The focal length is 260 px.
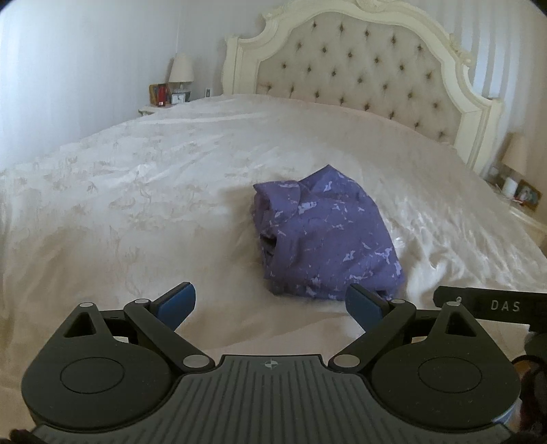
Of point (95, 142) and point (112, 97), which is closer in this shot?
point (95, 142)

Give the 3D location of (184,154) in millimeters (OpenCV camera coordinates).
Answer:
(-221, -185, 601)

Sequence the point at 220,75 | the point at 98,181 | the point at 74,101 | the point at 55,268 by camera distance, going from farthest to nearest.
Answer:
the point at 220,75, the point at 74,101, the point at 98,181, the point at 55,268

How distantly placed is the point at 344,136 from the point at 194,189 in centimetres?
62.4

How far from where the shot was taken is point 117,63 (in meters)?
1.162

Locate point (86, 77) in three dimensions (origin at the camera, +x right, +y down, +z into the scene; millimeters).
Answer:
(-1121, -912, 1017)

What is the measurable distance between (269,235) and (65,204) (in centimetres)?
39.8

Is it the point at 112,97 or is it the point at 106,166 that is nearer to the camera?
the point at 106,166

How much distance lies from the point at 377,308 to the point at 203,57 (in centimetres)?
192.2

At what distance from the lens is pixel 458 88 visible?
0.864 meters

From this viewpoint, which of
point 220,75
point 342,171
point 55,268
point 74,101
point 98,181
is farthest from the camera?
point 220,75

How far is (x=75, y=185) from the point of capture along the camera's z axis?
41.7cm

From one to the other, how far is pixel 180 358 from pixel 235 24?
5.970ft

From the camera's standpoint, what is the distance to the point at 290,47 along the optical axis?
1165 millimetres

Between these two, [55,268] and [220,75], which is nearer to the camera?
[55,268]

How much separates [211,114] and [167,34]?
117.7 cm

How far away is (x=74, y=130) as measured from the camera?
1.108 m

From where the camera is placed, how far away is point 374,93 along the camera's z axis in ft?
3.596

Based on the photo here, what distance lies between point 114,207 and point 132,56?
61.15 inches

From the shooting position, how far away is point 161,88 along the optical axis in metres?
1.394

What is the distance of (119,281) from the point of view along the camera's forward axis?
255 millimetres

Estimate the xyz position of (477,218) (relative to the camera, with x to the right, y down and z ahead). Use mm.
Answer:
(506, -22, 475)

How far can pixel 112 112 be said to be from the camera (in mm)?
1309
